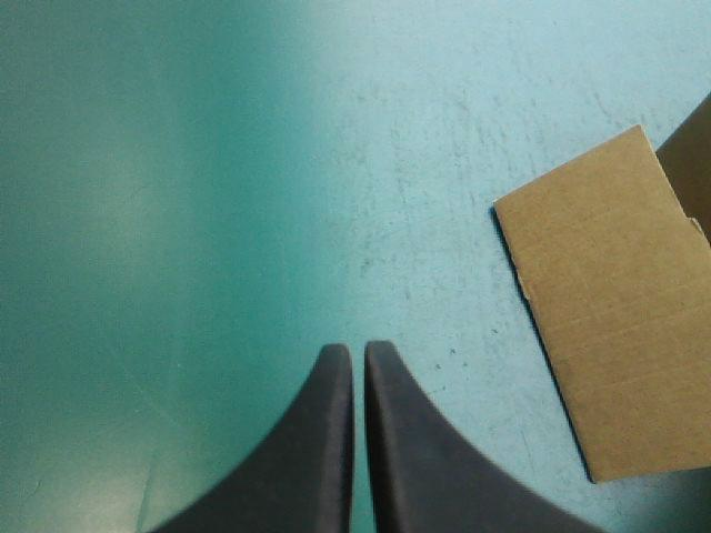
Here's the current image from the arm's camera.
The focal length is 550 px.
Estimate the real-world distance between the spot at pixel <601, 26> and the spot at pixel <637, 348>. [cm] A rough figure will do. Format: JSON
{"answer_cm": 27}
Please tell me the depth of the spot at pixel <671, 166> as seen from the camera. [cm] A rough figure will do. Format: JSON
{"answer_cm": 37}
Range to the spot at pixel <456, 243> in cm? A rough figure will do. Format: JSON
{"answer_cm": 37}
